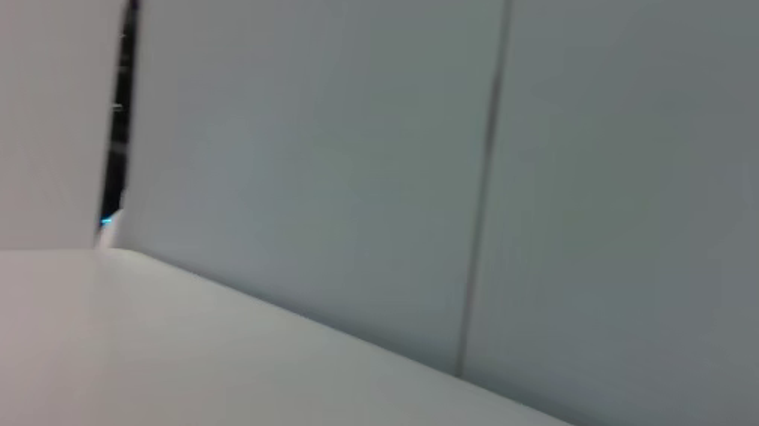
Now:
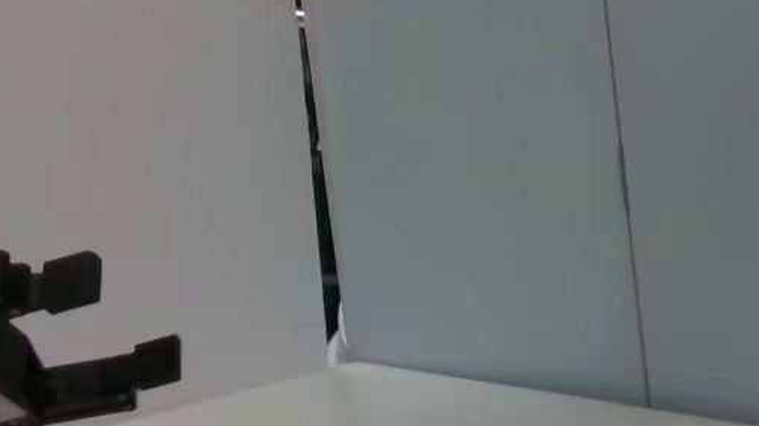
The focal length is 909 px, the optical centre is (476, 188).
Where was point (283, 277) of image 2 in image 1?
[59, 133]
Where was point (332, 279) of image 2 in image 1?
[120, 148]
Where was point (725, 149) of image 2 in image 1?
[618, 107]
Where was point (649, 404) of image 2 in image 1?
[460, 372]
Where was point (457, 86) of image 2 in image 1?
out of view
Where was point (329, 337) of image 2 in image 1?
[105, 215]
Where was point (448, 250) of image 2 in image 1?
[268, 147]
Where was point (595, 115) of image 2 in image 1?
[479, 32]
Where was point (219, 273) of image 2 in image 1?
out of view
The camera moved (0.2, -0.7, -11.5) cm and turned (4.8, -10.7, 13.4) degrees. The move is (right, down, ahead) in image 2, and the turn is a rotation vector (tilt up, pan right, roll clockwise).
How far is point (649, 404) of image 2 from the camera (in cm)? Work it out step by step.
In image 1: (460, 372)
Lens distortion: small
With the camera's turn undone = (460, 372) rotated by (-4.8, 10.7, -13.4) degrees = (686, 435)
Shift in x = 686 - 649 = 37 px
Pixels from centre = 686 - 476 = 210 px
Depth = (focal length · move right - pixels from centre · move ahead) / shift = (909 · 0.2 - 210 · (-11.5)) / 37 = (181.8 - (-2415)) / 37 = 2596.8 / 37 = 70.2 cm
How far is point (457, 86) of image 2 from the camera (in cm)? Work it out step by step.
In image 1: out of view, so can't triangulate
Estimated depth ≈ 84.1 cm
